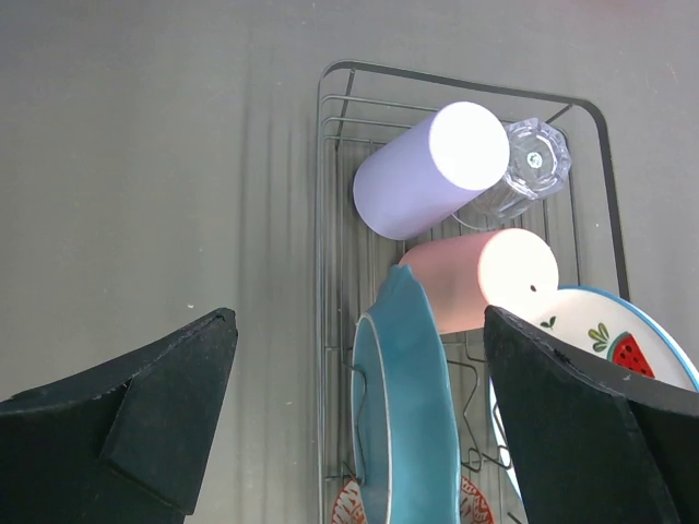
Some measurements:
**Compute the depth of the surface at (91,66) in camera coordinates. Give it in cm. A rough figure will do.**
approx. 37 centimetres

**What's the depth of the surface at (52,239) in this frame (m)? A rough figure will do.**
approx. 0.34 metres

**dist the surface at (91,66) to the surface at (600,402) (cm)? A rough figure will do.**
approx. 44 centimetres

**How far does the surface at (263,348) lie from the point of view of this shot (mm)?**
approx. 375 millimetres

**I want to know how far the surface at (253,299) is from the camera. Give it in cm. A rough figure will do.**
approx. 38 centimetres

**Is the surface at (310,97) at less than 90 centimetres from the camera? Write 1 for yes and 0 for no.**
1

